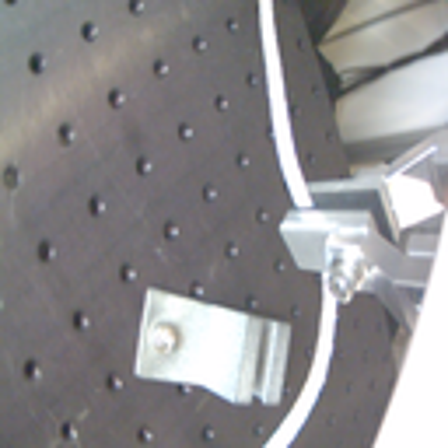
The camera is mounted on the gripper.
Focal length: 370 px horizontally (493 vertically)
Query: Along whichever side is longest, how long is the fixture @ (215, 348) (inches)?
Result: 2.6 inches
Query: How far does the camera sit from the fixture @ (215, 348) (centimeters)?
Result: 16.4 centimeters
